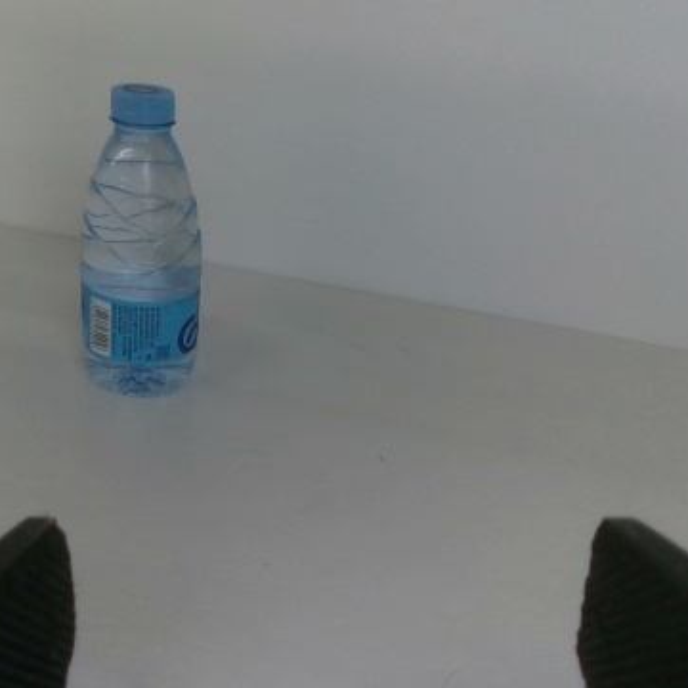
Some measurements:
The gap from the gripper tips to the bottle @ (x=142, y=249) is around 13.4 inches.
